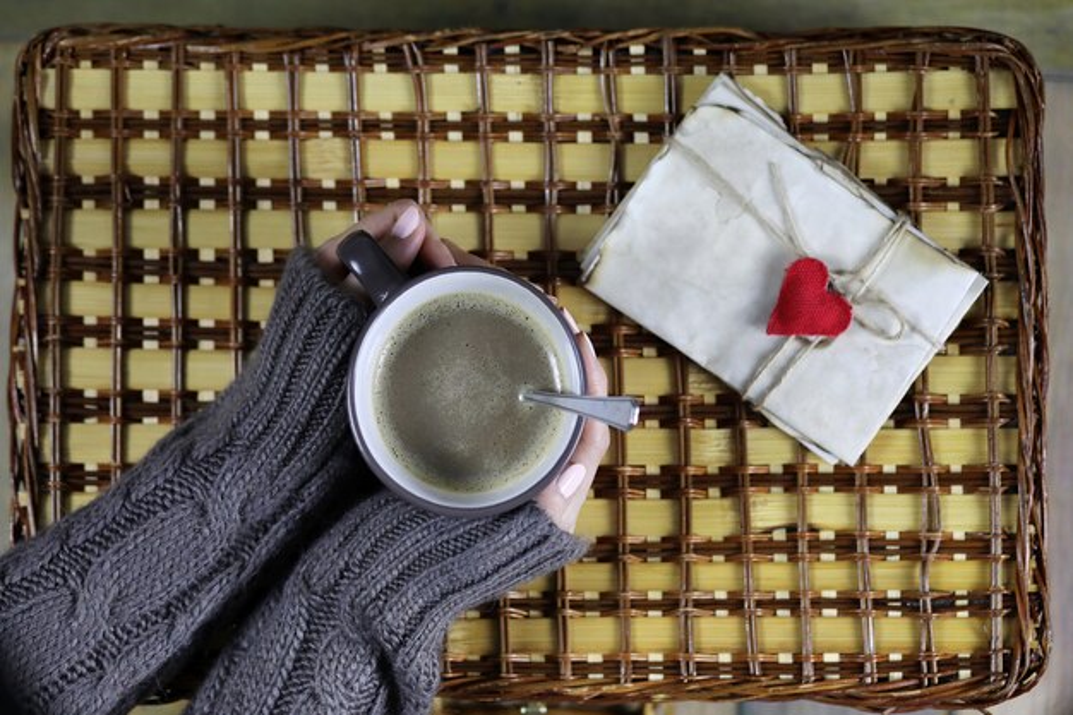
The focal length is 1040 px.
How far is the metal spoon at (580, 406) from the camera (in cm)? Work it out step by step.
Edge pixels: (519, 400), (640, 409)
Physical size across the line of sight ≈ 6.3 cm
Size in pixels = √((640 - 519)² + (409 - 400)²) = 121 px
Depth = focal length × physical size / size in pixels = 1040 × 6.3 / 121 = 54.1 cm
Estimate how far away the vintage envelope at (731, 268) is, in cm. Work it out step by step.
Edge pixels: (643, 171), (919, 377)
Physical size across the line of sight ≈ 22.3 cm
Size in pixels = √((919 - 643)² + (377 - 171)²) = 344 px
Depth = focal length × physical size / size in pixels = 1040 × 22.3 / 344 = 67.4 cm
